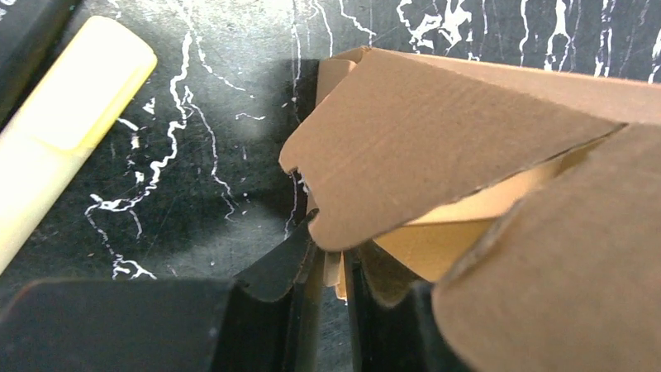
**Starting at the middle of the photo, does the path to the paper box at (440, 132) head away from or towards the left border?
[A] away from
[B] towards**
[A]

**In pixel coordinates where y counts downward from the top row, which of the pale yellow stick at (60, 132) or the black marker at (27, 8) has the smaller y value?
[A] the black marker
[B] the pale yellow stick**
[A]

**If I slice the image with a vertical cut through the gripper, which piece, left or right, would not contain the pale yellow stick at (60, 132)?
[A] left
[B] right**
[B]

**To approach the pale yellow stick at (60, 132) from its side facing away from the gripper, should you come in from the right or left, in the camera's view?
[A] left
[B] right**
[A]

